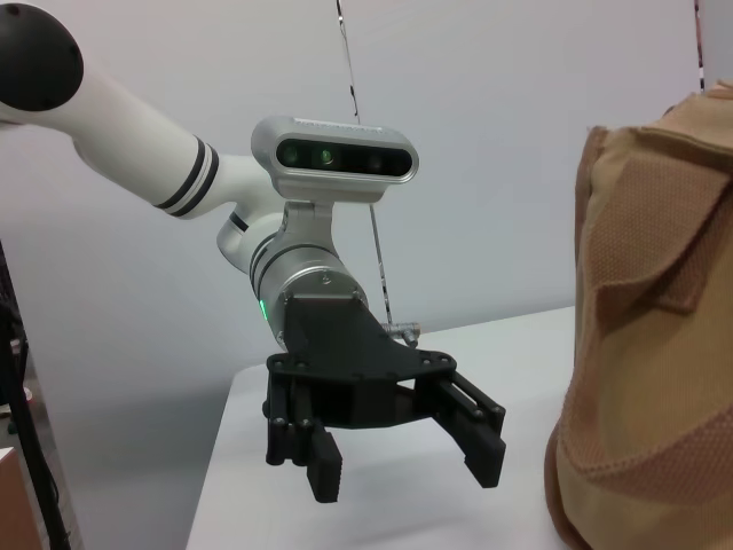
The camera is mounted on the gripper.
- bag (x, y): column 653, row 345
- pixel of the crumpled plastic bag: not in frame
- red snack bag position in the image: no red snack bag visible
